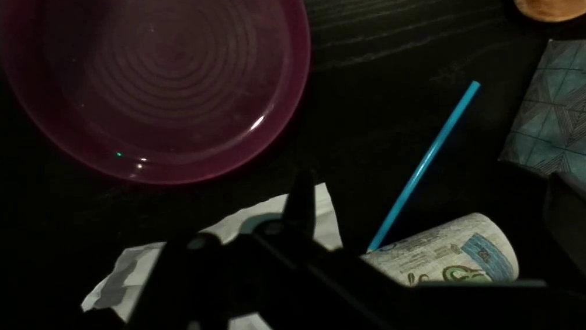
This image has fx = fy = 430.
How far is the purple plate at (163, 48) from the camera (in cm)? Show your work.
Real size ≈ 18.8 cm
Opposite edges: (0, 57), (309, 57)
Size in the image = 309 - 0 = 309 px
Depth = focal length × real size / size in the image = 430 × 18.8 / 309 = 26.2 cm
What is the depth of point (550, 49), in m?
0.349
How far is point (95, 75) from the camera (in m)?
0.285
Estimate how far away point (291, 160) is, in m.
0.327
